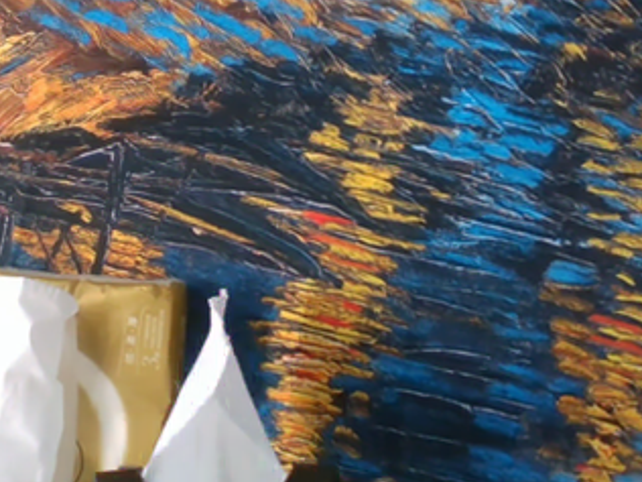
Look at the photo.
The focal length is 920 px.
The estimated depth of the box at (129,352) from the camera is 15.3 in.
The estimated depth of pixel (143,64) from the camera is 17.6 in.
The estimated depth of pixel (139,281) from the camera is 15.7 in.
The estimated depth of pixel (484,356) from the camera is 17.5 in.
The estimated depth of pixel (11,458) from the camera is 13.8 in.
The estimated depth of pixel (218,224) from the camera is 17.5 in.
